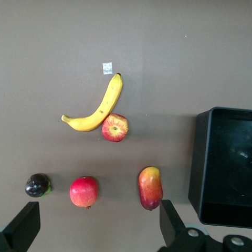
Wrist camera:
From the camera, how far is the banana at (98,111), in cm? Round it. 52 cm
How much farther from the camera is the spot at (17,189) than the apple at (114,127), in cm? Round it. 8 cm
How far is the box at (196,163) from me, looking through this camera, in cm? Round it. 52 cm
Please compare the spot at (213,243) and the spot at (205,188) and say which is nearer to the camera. the spot at (213,243)
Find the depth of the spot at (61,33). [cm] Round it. 51 cm
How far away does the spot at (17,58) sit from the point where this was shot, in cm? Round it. 51 cm
